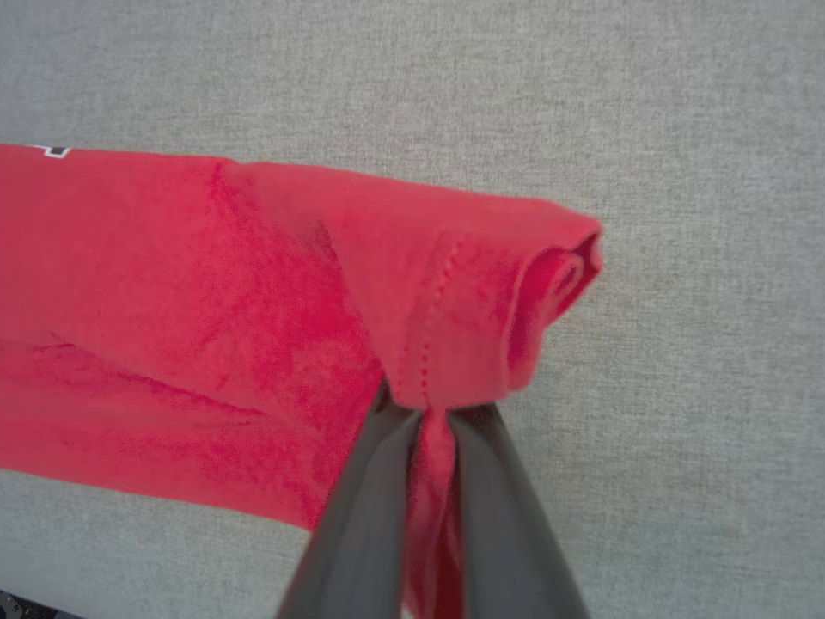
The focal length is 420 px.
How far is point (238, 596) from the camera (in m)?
0.18
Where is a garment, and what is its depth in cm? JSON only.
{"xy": [148, 315], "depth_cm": 17.2}
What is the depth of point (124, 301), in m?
0.17
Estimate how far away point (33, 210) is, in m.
0.18
